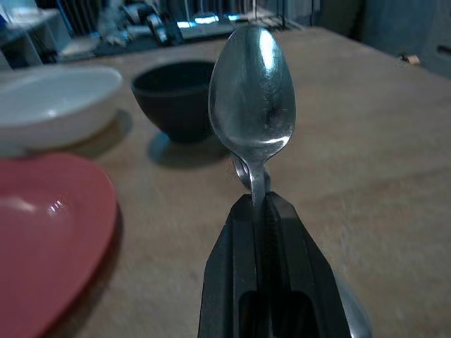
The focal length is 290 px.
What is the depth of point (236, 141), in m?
0.128
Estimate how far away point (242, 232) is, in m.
0.079
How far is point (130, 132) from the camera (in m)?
0.343
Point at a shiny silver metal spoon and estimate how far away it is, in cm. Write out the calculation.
Location: (251, 100)
Edges: (214, 129), (294, 124)
Size in the image = √((294 − 214)² + (129 − 124)²) = 80 px
Physical size ≈ 3.6 cm
Distance = focal length × physical size / size in the image = 290 × 3.6 / 80 = 13.1 cm
